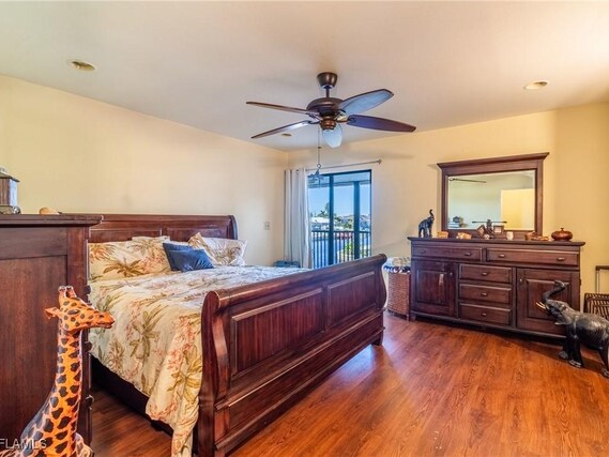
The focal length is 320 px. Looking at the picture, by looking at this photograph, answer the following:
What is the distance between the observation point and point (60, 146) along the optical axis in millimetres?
3149

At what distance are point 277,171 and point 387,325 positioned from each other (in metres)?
3.22

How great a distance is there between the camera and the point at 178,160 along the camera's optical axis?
4144mm

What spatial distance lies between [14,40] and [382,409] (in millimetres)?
3536

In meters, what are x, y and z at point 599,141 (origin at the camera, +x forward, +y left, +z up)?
(3.27, -3.13, 0.92)

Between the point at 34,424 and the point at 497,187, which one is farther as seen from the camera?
the point at 497,187

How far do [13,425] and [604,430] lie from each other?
9.71 ft

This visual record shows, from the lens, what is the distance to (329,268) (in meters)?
2.51

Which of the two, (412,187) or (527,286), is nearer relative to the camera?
(527,286)

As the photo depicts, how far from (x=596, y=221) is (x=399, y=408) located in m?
3.05

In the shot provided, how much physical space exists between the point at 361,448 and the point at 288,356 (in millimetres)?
661

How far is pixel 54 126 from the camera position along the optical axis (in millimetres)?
3097

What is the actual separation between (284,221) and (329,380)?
346 cm

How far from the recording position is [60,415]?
3.59ft

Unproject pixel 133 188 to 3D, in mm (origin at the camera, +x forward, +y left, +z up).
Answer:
(3711, 1946, 453)

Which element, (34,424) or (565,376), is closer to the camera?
(34,424)

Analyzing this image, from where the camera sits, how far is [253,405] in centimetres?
183

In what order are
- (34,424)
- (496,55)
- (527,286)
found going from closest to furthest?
(34,424)
(496,55)
(527,286)

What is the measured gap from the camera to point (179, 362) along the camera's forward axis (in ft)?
5.57

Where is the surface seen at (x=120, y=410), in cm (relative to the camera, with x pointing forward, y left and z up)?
(222, 125, -124)

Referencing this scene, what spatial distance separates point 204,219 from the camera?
14.2 ft

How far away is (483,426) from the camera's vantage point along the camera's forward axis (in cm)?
193

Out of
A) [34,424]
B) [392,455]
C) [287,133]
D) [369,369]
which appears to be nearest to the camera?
[34,424]
